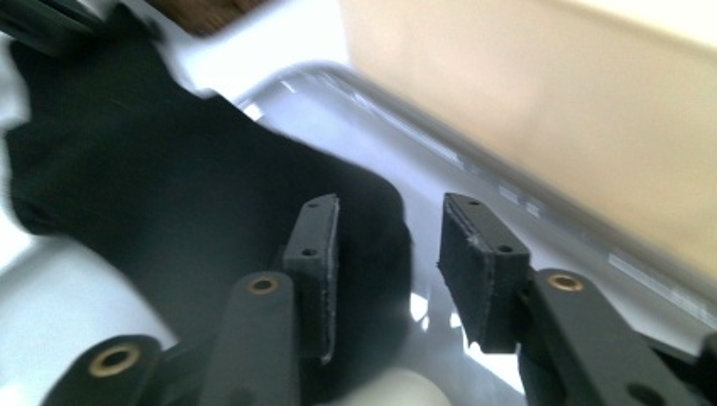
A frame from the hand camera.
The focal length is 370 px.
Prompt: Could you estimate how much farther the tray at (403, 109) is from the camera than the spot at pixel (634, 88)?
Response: 7.8 centimetres

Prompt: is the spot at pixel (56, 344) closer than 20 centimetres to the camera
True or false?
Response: True

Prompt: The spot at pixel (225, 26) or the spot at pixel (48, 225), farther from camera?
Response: The spot at pixel (225, 26)

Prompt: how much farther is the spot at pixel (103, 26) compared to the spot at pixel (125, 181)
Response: 5.4 centimetres

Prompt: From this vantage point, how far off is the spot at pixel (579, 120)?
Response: 11.5 centimetres

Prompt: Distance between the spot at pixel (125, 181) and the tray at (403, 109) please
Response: 12.7 centimetres

